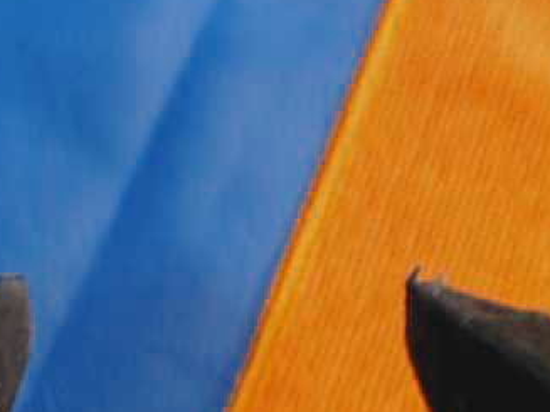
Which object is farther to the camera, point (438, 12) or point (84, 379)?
point (438, 12)

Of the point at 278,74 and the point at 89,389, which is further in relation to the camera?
the point at 278,74

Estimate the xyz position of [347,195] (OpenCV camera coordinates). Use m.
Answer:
(0.015, -0.002, 0.220)

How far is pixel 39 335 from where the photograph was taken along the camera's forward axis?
0.199 m

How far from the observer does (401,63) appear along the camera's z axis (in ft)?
0.777

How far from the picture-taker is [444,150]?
0.747 feet

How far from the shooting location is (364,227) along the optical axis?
217 mm

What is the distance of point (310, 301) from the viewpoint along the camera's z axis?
208 mm

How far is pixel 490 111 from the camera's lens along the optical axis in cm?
23.3

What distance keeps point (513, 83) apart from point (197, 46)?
68mm

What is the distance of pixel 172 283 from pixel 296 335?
0.026 m

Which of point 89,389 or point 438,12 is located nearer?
point 89,389

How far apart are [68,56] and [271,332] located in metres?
0.076

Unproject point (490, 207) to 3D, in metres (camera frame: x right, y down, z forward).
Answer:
(0.043, 0.000, 0.222)

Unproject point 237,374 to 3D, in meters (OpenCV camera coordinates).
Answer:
(-0.007, 0.031, 0.199)

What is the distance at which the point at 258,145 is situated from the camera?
22.4 cm

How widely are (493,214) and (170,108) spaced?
7.0cm

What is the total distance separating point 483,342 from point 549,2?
14.3cm

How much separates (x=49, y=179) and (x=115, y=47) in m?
0.036

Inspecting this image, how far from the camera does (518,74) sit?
0.782 feet

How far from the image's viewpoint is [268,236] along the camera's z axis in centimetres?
21.4
